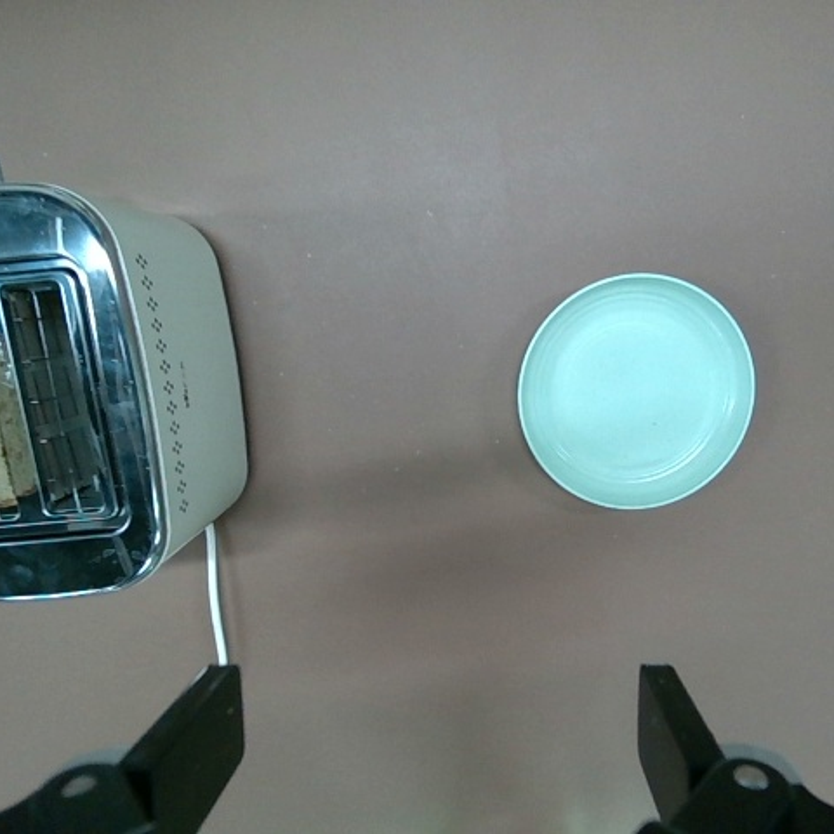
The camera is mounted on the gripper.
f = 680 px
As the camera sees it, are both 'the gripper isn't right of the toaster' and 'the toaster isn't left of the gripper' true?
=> no
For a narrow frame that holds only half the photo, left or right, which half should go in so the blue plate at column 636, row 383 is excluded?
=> left
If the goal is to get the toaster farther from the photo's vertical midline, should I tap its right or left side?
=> right
